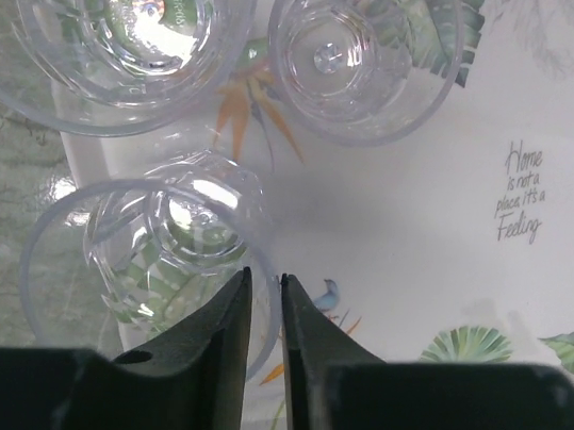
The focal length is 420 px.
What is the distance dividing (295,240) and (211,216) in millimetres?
48

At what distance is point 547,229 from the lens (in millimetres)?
252

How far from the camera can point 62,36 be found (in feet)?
0.608

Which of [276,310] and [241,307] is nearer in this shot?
[241,307]

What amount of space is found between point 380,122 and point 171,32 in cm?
10.9

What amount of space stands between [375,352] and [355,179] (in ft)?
0.382

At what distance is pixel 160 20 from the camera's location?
7.38 inches

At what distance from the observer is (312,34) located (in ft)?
0.648

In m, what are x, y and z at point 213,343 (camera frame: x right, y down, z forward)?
(-0.015, 0.026, 0.082)

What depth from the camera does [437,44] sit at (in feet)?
0.680

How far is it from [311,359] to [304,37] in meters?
0.166

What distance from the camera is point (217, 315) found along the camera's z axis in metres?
0.099

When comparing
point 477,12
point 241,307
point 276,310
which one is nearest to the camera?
point 241,307

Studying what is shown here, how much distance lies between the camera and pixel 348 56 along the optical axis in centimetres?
20.3

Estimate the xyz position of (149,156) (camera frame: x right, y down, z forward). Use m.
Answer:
(-0.068, -0.028, 0.205)

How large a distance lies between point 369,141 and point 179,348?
0.165 metres

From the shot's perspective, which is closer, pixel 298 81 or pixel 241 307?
pixel 241 307

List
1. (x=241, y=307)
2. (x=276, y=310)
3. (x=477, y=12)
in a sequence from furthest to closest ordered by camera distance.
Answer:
(x=276, y=310)
(x=477, y=12)
(x=241, y=307)

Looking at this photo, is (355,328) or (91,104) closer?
(91,104)

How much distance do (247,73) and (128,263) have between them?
0.116 m

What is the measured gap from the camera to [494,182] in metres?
0.236

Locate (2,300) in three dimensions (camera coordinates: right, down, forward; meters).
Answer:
(-0.155, 0.047, 0.222)

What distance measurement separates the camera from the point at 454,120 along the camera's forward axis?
0.724ft
